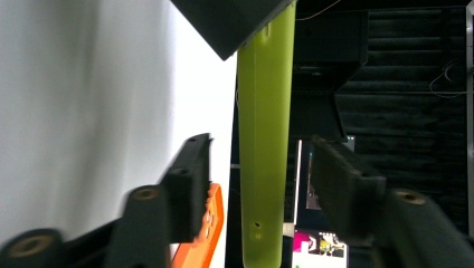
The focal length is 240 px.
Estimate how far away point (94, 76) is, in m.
0.117
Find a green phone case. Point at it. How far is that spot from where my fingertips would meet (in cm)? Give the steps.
Where the fingertips would meet: pixel (256, 148), depth: about 11.2 cm
Green phone case: pixel (265, 55), depth: about 7.4 cm
Forward = object depth - fingertip depth = 7.4 - 11.2 = -3.8 cm
Right of the fingertips: about 0.0 cm
Down from the fingertips: about -3.1 cm
Total distance = sqrt(forward^2 + right^2 + down^2) = sqrt((-3.8)^2 + 0.0^2 + (-3.1)^2) = 4.9 cm
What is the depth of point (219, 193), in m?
0.312
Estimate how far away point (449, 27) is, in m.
1.802
